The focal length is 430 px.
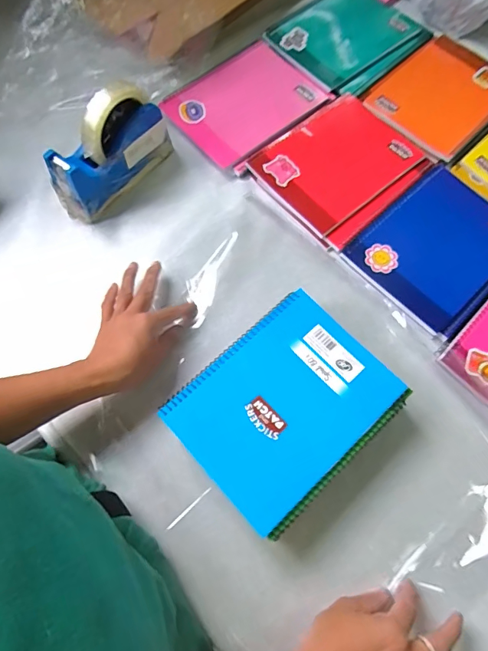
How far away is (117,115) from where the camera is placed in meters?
0.503

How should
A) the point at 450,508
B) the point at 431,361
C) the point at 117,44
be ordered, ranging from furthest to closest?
the point at 117,44
the point at 431,361
the point at 450,508

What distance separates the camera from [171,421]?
0.409m

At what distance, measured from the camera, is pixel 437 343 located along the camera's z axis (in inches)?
19.81

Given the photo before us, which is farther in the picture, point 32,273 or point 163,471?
point 32,273

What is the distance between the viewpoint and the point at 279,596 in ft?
1.341

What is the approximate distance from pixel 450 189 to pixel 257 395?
14.99 inches

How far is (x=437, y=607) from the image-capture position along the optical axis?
407mm

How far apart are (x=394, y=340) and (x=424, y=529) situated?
7.89 inches

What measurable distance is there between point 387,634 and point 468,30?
805 millimetres

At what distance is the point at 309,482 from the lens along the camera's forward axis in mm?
392

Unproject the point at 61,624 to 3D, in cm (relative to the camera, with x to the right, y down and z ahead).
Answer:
(-8.8, 14.4, 20.4)

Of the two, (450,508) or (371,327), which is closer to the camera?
(450,508)

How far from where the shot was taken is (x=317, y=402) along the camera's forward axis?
0.421 meters

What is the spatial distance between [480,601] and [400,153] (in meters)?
0.524

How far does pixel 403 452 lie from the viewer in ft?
1.541

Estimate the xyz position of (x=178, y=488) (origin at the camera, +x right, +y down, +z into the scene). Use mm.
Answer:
(-68, 168, 441)

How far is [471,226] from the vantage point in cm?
55.3

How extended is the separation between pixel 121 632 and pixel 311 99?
65.2 cm

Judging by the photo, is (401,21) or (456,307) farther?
(401,21)

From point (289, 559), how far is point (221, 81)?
623mm

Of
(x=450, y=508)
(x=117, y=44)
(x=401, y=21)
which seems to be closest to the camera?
(x=450, y=508)

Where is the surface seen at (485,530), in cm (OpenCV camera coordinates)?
(23.5, 19.9, 42.8)
